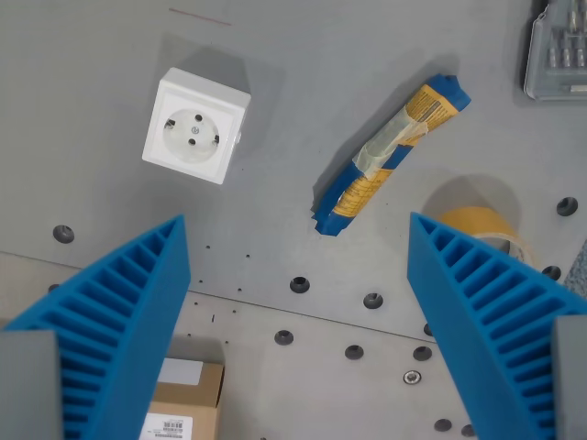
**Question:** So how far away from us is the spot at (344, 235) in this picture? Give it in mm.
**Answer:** That's 487 mm.

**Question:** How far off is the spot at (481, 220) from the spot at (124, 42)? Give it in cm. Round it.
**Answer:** Estimated: 31 cm.

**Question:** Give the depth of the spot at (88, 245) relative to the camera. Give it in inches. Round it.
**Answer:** It's 19 in away.

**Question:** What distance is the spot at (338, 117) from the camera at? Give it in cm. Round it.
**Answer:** Close to 44 cm.

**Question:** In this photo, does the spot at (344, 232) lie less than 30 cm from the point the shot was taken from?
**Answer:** no

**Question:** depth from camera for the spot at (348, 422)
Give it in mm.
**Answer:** The depth is 581 mm.

